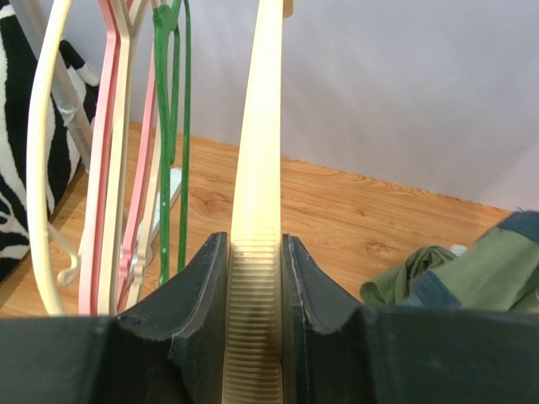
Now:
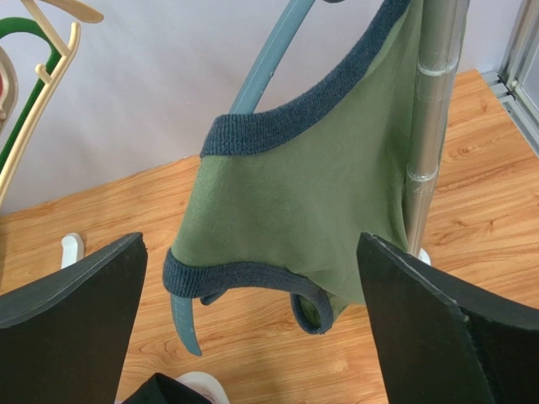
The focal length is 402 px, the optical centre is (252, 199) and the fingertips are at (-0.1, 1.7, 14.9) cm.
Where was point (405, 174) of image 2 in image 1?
[534, 292]
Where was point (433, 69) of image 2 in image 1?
out of view
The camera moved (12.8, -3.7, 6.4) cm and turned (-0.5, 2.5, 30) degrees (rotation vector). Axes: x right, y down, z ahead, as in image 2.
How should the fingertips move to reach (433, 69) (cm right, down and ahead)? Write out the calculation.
Match in image 1: out of view, so can't triangulate
Depth by eye ≈ 23.0 cm
Right of the camera ≈ 10.5 cm
Down from the camera ≈ -7.5 cm
Offset = (right, down, depth) - fingertips = (10.5, -7.5, 23.0) - (-0.1, 1.7, 14.9) = (10.6, -9.2, 8.1) cm
Between the fingers? no
